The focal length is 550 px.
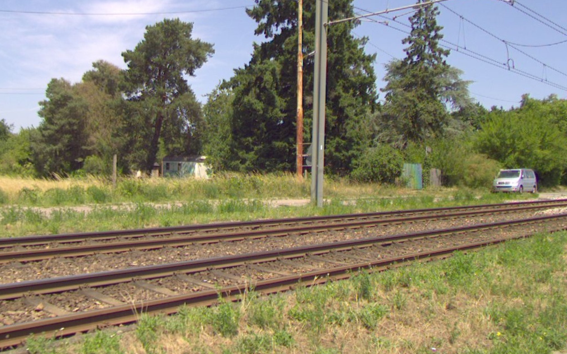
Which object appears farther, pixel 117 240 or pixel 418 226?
pixel 418 226

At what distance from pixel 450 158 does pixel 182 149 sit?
24.2 m

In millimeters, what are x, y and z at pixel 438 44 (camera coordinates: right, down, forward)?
(12152, -10246, 47827)

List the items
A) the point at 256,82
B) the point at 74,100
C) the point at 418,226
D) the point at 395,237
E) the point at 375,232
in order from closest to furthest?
1. the point at 395,237
2. the point at 375,232
3. the point at 418,226
4. the point at 256,82
5. the point at 74,100

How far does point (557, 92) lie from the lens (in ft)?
241

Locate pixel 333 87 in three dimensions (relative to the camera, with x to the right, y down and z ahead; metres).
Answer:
(3.47, -6.21, 41.40)

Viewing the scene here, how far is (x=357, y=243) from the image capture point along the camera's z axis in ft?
35.8

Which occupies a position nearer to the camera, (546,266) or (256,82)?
(546,266)

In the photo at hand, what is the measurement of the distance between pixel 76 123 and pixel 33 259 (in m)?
50.8

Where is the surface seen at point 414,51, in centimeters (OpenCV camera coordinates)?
(1023, -974, 4720)

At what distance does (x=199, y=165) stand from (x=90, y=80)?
18.2 meters

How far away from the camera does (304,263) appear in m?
8.87

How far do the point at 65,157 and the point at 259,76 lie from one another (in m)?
24.7

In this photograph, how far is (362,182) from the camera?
1480 inches

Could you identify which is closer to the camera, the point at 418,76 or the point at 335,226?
the point at 335,226

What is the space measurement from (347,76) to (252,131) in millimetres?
8345

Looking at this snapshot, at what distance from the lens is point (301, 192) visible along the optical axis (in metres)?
29.1

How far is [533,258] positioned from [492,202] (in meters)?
17.8

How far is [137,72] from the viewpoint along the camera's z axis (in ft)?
155

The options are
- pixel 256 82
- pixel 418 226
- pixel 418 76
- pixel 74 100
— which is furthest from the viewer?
pixel 74 100

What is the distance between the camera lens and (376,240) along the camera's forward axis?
11.5 m

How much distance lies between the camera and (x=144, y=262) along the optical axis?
8043 mm

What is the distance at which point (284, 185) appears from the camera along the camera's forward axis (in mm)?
29041
